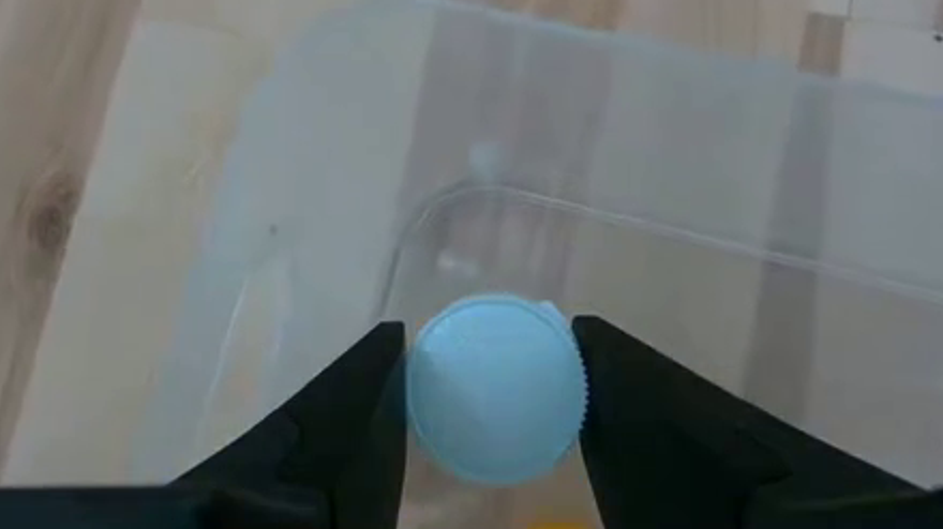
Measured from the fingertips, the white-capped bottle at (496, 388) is 1.6 cm away.
